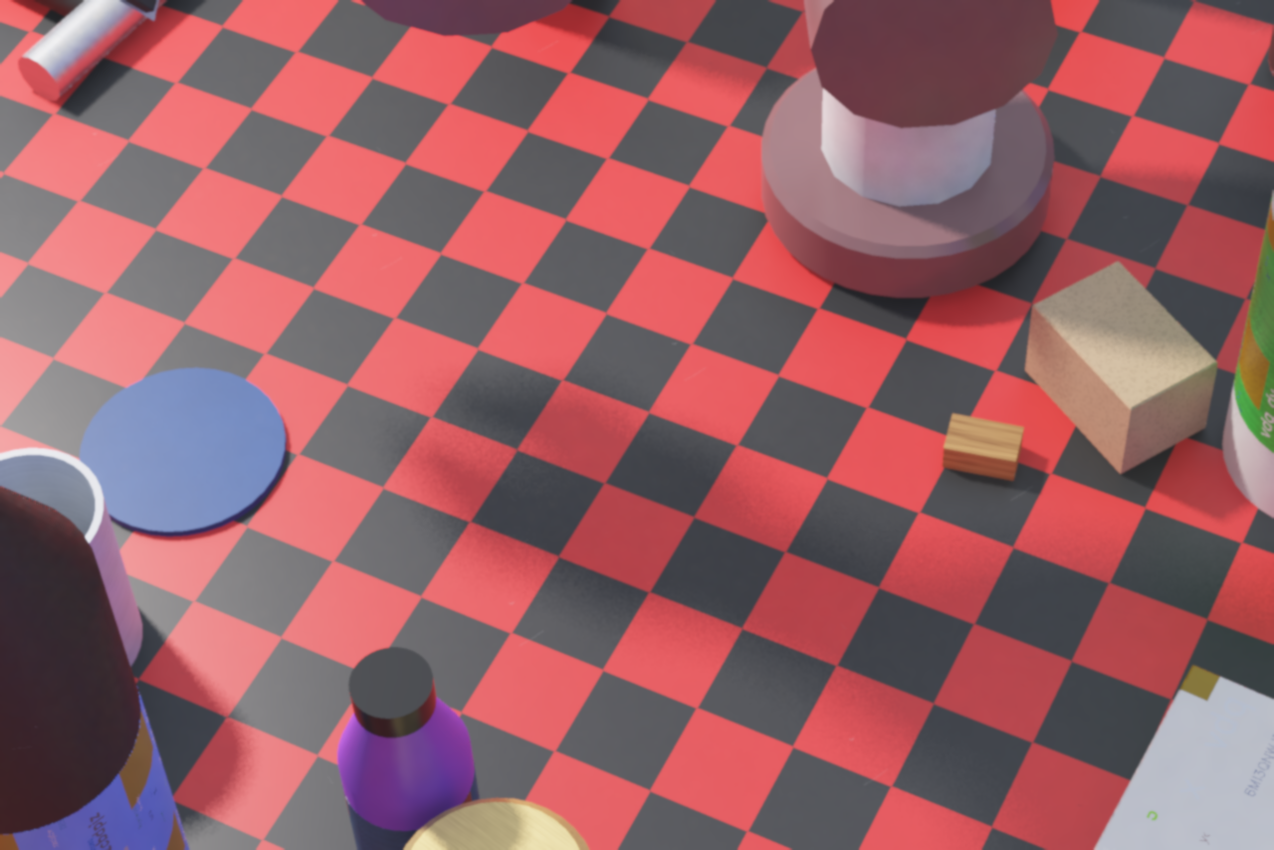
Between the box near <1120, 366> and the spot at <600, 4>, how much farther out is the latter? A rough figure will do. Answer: around 0.2 meters
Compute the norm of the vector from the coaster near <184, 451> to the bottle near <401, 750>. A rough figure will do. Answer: around 0.3 meters
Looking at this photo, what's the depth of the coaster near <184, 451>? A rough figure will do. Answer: around 1.3 meters
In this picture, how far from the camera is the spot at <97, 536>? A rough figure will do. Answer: around 1.1 meters
